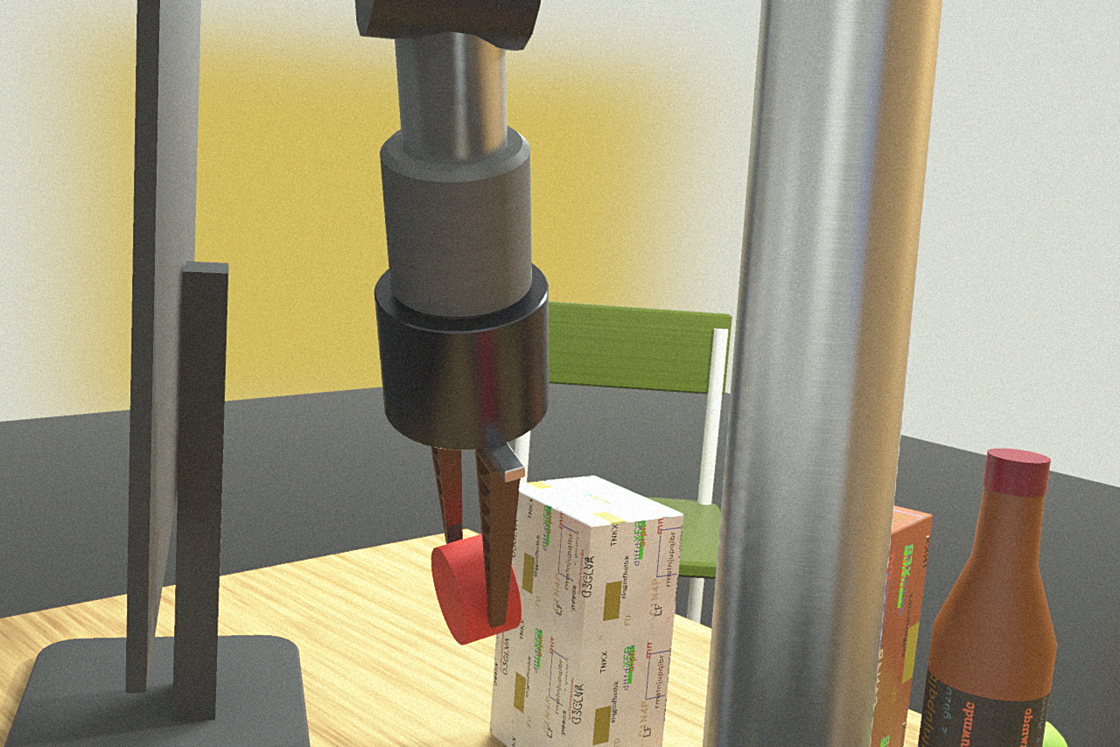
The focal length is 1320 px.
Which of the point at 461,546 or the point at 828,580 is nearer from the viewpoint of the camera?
the point at 828,580

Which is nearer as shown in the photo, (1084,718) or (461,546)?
(461,546)

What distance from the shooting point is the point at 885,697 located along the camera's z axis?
74.0 cm

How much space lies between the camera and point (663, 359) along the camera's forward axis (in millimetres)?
2644

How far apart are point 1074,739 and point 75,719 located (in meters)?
2.504

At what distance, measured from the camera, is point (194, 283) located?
0.743 m

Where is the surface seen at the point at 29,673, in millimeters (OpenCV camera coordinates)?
(-347, 196, 863)

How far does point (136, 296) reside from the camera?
496mm

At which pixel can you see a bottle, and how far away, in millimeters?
(996, 621), 644 millimeters

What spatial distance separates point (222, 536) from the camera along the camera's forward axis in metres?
3.719

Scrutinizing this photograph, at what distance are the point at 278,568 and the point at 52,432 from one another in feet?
13.071

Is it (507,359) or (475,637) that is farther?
(475,637)

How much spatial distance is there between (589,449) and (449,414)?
4563 mm

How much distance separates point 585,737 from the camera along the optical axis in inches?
29.58

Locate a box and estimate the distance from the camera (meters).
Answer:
(588, 618), 0.736 meters

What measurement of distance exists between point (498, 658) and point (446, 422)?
0.970 ft

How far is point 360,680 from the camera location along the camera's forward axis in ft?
2.916

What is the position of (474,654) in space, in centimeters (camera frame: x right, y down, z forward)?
(-6.1, 20.2, 94.8)

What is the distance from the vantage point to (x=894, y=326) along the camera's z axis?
1.018 feet
